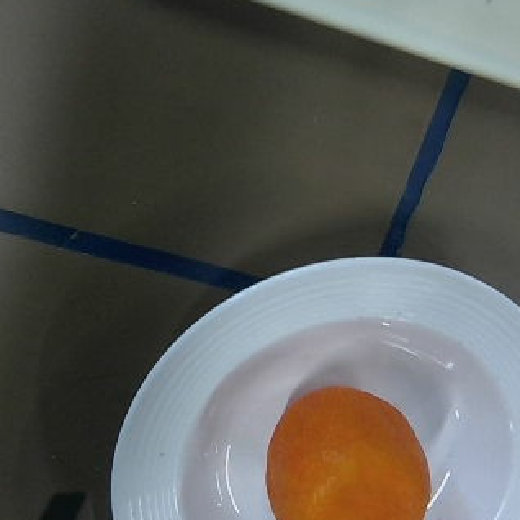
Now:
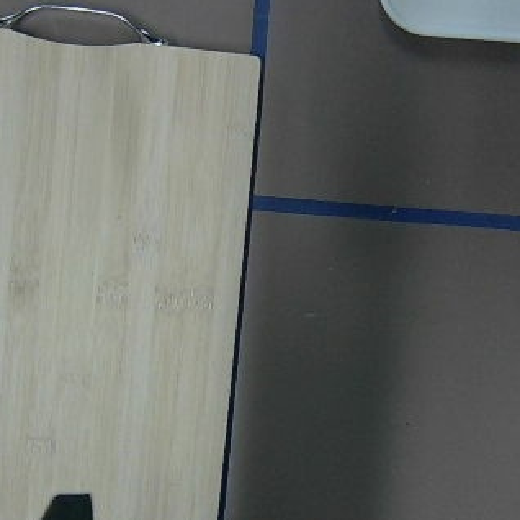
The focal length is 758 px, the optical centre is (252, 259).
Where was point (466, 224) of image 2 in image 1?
[183, 275]
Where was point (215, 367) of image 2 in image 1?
out of view
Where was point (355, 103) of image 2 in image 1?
[34, 54]
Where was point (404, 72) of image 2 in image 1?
[124, 21]
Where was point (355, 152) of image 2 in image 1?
[24, 133]
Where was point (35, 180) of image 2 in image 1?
out of view
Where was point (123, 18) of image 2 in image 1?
out of view
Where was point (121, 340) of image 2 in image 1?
out of view
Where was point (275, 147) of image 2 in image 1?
out of view
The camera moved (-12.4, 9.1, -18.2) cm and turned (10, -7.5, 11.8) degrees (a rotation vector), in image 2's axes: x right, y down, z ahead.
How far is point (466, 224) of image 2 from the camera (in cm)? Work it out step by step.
Match in image 1: (183, 275)
Lens distortion: small
With the camera's turn undone = (183, 275) rotated by (-10, 7.5, -11.8) degrees = (300, 412)
Parallax in y = 412 − 224 = 188 px
Pixels from centre = 412 − 259 = 153 px
Depth = (focal length × move down − pixels from centre × move ahead) / parallax = (758 × 9.1 − 153 × (-18.2)) / 188 = (6897.8 − (-2784.6)) / 188 = 9682.4 / 188 = 51.5 cm
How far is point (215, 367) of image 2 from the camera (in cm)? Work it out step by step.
Match in image 1: out of view, so can't triangulate
Depth ≈ 50.7 cm
